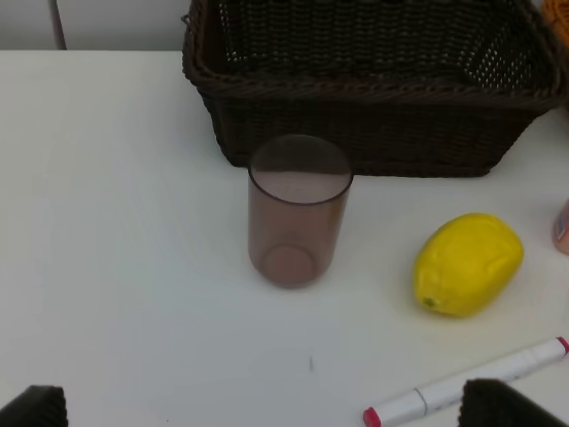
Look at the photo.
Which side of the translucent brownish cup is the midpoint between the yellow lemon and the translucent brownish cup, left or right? right
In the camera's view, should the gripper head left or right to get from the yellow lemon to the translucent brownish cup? left
